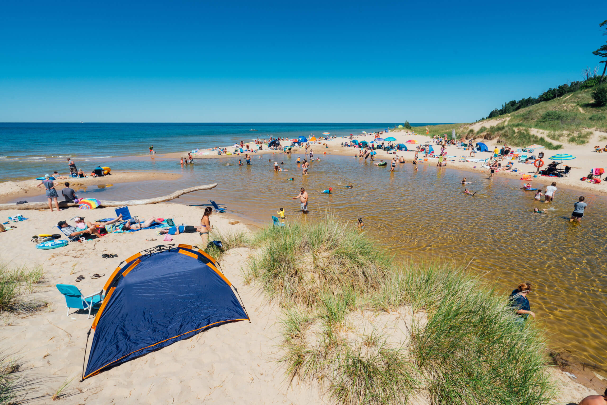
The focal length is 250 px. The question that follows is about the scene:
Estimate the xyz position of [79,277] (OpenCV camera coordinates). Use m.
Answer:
(-6.03, 2.03, 6.67)

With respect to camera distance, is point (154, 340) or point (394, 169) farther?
point (394, 169)

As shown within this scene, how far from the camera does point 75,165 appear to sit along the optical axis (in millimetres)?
25703

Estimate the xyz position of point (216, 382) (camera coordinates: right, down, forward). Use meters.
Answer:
(-1.43, 2.96, 4.09)

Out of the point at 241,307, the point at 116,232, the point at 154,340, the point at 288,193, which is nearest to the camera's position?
the point at 154,340

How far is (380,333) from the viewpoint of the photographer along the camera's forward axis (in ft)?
14.5

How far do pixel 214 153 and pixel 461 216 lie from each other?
1435 inches

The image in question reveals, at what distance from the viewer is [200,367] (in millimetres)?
4332

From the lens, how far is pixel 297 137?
2876 inches

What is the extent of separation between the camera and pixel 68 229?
9.55m

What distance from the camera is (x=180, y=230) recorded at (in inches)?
403

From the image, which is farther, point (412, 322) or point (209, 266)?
point (209, 266)

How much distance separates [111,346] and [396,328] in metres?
5.09

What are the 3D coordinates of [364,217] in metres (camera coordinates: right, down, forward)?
(3.21, 0.78, 13.00)

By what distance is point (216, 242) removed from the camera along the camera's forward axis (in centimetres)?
816

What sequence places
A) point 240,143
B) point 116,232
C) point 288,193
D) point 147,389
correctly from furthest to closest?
1. point 240,143
2. point 288,193
3. point 116,232
4. point 147,389

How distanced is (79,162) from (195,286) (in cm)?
3704

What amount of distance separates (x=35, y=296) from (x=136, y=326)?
3353mm

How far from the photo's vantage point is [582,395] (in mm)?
4203

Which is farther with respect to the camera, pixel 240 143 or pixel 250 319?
pixel 240 143

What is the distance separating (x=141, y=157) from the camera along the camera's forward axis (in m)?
36.3

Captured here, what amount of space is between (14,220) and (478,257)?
1937cm

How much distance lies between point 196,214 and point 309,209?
237 inches
